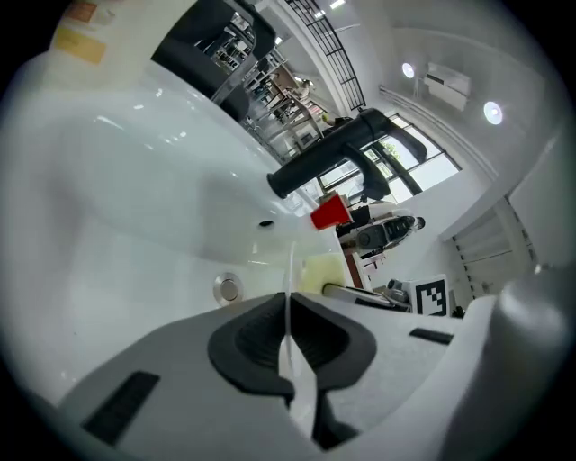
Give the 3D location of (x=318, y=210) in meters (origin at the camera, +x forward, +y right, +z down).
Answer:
(0.301, 0.073, -0.040)

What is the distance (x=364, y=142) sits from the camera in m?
0.144

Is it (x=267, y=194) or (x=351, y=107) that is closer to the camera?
(x=267, y=194)

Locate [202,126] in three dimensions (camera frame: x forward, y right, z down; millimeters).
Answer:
(112, -89, -109)

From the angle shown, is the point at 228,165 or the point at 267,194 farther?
the point at 267,194

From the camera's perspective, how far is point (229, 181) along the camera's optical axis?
135mm

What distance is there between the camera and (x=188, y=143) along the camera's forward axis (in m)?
0.096

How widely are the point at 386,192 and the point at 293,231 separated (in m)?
0.154

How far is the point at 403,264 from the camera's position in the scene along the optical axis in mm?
2496

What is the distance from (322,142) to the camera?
159 mm

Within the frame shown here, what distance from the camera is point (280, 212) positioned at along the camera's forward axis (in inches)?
7.77

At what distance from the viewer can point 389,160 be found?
3539 millimetres

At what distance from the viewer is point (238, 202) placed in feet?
0.479

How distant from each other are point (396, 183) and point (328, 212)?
471.5 cm

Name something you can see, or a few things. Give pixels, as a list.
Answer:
- drain [227, 287]
- plate [291, 275]

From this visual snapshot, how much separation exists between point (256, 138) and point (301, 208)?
183.9 cm

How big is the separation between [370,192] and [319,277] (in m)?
0.154

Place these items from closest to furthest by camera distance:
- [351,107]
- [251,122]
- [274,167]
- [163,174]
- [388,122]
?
[163,174] < [388,122] < [274,167] < [251,122] < [351,107]
